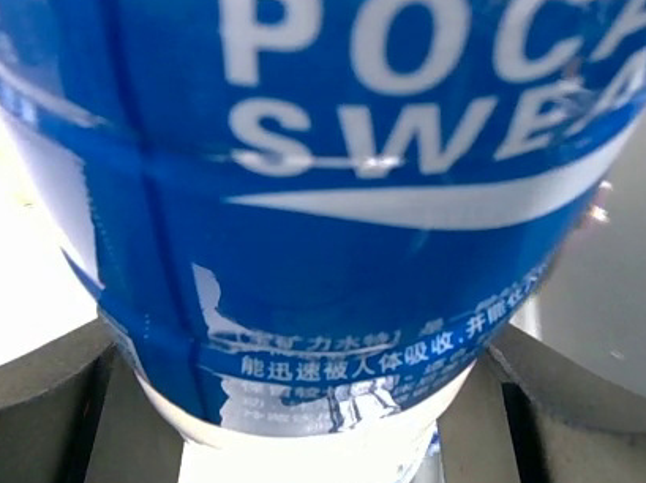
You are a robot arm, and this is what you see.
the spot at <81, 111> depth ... 2.1 in
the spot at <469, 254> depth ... 2.5 in
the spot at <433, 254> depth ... 2.5 in
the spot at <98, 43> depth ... 1.9 in
